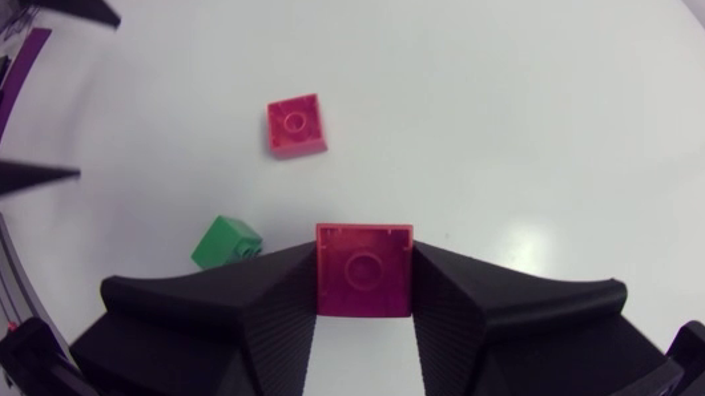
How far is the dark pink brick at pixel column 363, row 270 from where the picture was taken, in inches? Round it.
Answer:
4
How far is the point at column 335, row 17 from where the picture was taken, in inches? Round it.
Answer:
8
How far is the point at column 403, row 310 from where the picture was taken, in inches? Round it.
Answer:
4
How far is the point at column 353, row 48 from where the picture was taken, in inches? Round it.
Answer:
8
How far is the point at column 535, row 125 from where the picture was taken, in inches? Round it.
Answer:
7
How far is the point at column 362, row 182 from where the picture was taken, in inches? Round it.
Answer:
7
